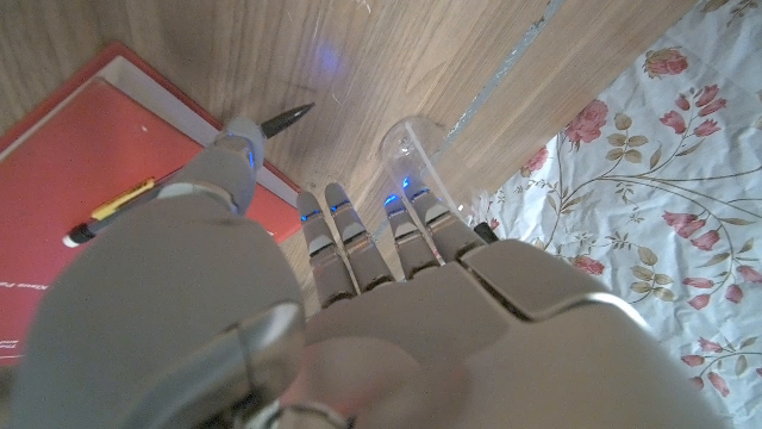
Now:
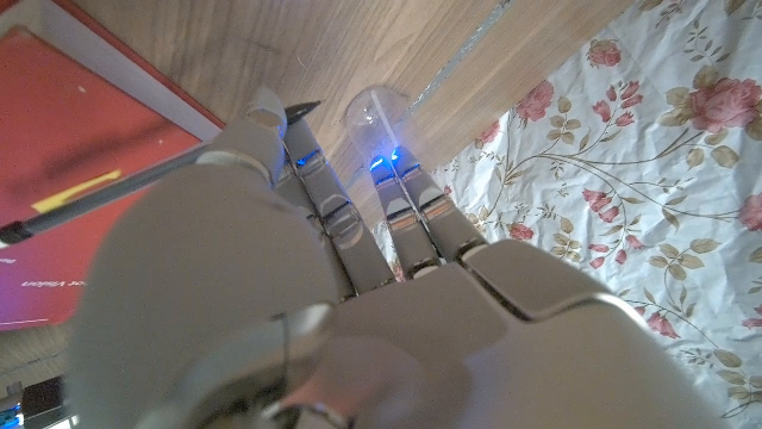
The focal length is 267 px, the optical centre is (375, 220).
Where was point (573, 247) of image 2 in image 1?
[661, 282]
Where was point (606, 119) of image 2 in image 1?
[681, 131]
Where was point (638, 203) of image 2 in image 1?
[747, 224]
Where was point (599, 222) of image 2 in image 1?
[693, 250]
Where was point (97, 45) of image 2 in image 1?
[161, 95]
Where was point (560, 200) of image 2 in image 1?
[633, 227]
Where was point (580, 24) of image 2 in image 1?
[630, 36]
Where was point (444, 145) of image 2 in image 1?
[487, 176]
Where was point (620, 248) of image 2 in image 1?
[731, 282]
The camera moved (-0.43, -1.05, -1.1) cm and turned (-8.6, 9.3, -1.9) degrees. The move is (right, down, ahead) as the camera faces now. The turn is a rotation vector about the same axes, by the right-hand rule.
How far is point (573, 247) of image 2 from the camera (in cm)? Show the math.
Same point in image 1: (661, 282)
Lens distortion: small
Without the rotation = (661, 282) rotated by (8.6, -9.3, 1.9) degrees = (575, 243)
Shift in y = 243 - 247 = -4 px, too small to triangulate
Estimated depth ≈ 44.1 cm
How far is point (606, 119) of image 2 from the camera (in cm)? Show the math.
Same point in image 1: (681, 131)
Lens distortion: small, but non-square pixels can throw off triangulation
Estimated depth ≈ 39.0 cm
